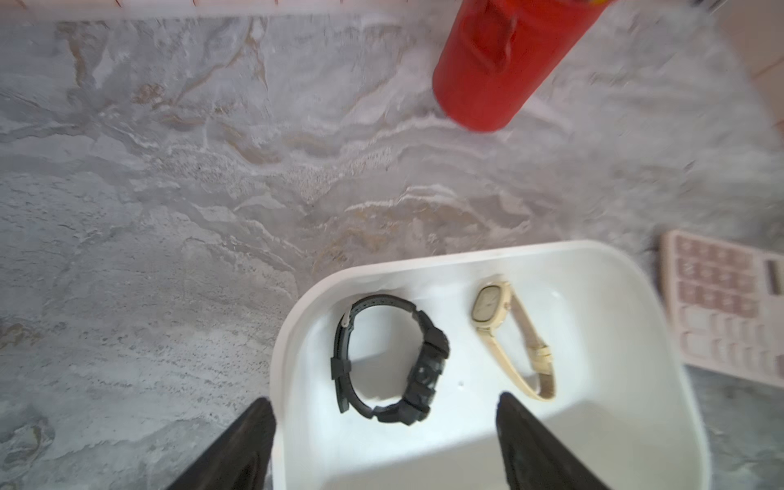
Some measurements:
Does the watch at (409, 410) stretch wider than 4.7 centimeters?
Yes.
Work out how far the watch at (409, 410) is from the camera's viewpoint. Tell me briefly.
It's about 15.6 centimeters away.
